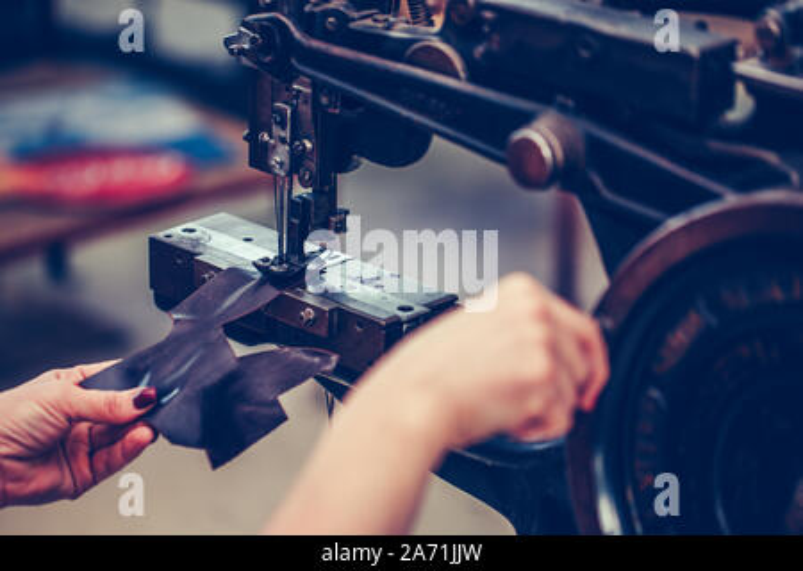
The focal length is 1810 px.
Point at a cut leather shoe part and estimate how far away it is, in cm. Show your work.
Pixel: (215, 372)
Edge pixels: (88, 388), (332, 354)
Size in pixels = √((332 - 88)² + (388 - 354)²) = 246 px
True size ≈ 17.0 cm
Depth = focal length × true size / size in pixels = 1810 × 17.0 / 246 = 125.1 cm
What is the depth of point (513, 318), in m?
0.972
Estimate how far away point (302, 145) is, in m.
1.321
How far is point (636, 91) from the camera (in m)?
1.072
